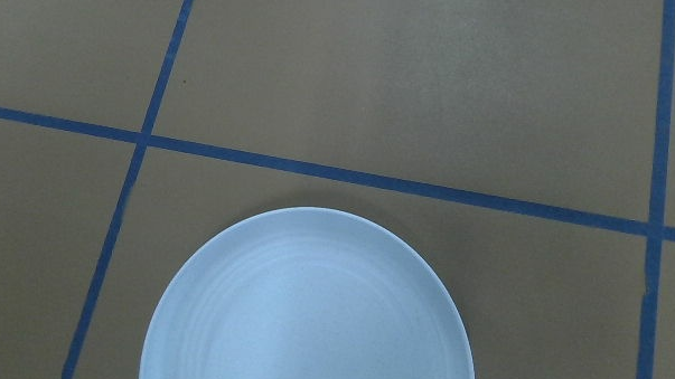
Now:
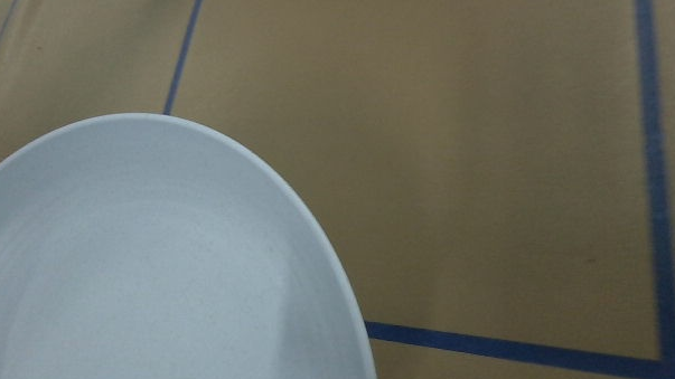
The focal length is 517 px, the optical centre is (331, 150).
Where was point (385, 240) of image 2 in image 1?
[8, 54]
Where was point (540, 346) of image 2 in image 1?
[78, 122]
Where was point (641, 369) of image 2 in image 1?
[124, 135]
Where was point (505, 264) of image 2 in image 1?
[75, 75]
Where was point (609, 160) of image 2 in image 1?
[149, 21]
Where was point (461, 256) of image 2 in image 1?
[51, 68]
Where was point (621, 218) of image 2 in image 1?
[143, 55]
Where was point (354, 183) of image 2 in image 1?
out of view
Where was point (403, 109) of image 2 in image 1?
out of view
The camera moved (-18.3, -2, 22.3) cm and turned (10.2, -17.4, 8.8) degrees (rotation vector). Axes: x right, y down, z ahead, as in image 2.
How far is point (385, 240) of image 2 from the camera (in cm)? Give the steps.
In image 1: (8, 54)
Lens distortion: small
Corrected for the turn = (8, 54) rotated by (-10.2, 17.4, -8.8) degrees = (195, 186)
Parallax in x = 195 - 385 = -190 px
Pixels from centre = 195 - 331 = -136 px
Depth = (focal length · move right - pixels from centre · move ahead) / parallax = (517 · (-18.3) - (-136) · 22.3) / (-190) = (-9461.1 - (-3032.8)) / (-190) = -6428.3 / (-190) = 33.8 cm
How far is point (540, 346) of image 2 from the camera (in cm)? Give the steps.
In image 1: (78, 122)
Lens distortion: small
Corrected for the turn = (78, 122) rotated by (-10.2, 17.4, -8.8) degrees = (256, 238)
Parallax in x = 256 - 540 = -284 px
Pixels from centre = 256 - 331 = -75 px
Depth = (focal length · move right - pixels from centre · move ahead) / parallax = (517 · (-18.3) - (-75) · 22.3) / (-284) = (-9461.1 - (-1672.5)) / (-284) = -7788.6 / (-284) = 27.4 cm
